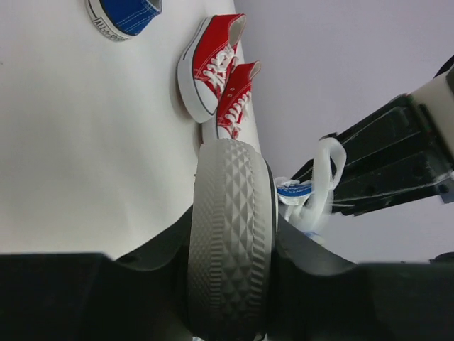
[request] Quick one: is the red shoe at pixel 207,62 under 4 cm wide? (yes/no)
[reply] No
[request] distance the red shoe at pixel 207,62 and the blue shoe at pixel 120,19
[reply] 17.0 cm
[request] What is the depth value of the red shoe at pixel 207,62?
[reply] 45.8 cm
